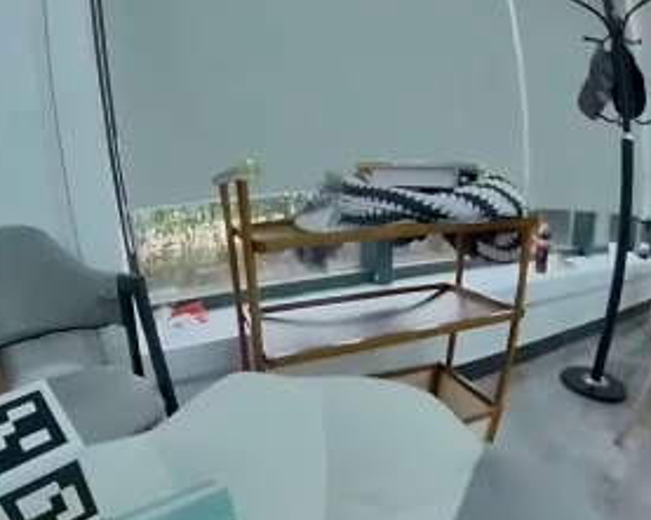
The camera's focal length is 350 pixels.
**Question:** Check which of point x=327, y=415 and point x=88, y=255 is farther from the camera.
**Answer:** point x=88, y=255

**Question:** Check which of point x=464, y=212 and point x=121, y=177 is farther from the camera.
**Answer:** point x=121, y=177

**Question:** Check which of point x=294, y=76 and point x=412, y=71 is farther from the camera.
**Answer:** point x=412, y=71

**Question:** What distance is point x=426, y=354 from the camera at (inches)? Just the number.
**Answer:** 48.3

**Question:** how far is point x=464, y=212 from point x=294, y=76 in real life
(Unit: inches) Just the number.
**Answer:** 29.3

